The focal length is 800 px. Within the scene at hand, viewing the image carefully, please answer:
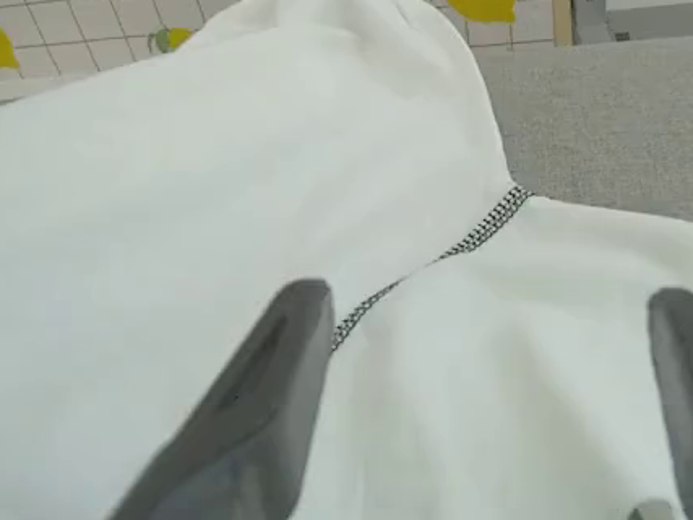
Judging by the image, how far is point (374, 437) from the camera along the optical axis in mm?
199

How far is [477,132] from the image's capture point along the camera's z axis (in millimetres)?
284

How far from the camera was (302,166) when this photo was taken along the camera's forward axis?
0.945 feet

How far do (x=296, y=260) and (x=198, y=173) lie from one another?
52 mm

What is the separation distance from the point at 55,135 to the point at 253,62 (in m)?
0.073

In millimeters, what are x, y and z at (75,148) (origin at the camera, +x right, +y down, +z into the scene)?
(-93, -39, 291)

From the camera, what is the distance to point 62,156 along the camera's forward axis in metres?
0.290

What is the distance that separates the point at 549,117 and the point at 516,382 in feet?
0.469

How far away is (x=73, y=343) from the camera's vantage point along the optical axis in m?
0.258

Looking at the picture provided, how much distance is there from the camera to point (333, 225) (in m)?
0.277

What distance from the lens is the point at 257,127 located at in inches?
11.55

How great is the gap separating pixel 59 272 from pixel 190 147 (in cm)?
6.1

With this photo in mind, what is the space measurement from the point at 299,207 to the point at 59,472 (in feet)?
0.363

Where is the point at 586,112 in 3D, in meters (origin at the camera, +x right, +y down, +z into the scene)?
(0.095, -0.059, 0.308)

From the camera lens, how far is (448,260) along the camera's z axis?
24.4cm

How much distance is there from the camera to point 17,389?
248 mm

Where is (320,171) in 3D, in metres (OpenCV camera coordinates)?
(-0.009, -0.032, 0.286)
